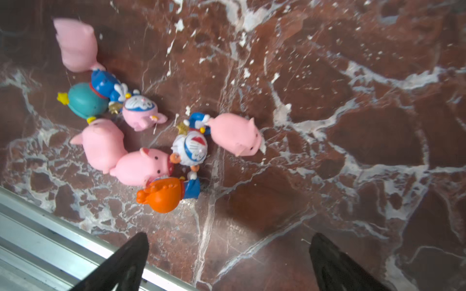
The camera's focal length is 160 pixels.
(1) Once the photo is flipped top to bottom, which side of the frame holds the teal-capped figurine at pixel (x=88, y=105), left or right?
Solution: left
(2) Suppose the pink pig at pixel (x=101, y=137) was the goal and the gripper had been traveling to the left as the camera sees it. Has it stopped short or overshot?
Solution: stopped short
